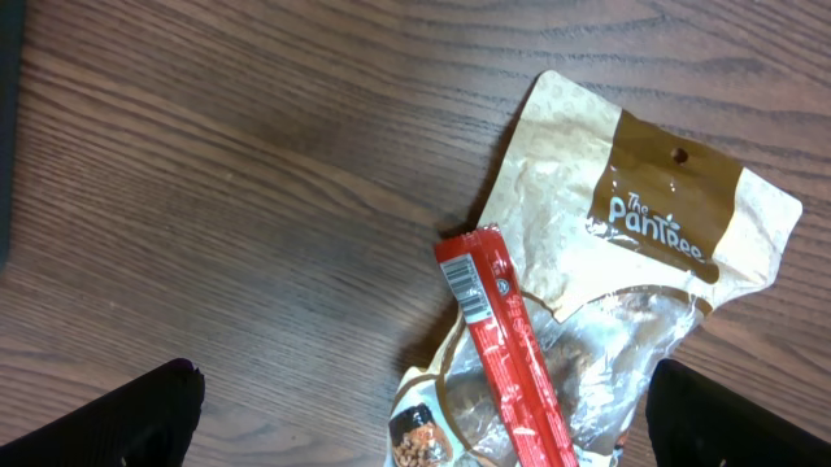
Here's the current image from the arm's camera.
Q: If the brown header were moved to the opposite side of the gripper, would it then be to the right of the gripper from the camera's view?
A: no
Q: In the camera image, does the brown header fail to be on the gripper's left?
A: yes
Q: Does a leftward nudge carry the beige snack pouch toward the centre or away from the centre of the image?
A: toward the centre
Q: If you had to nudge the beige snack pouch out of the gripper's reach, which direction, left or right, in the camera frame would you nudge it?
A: right
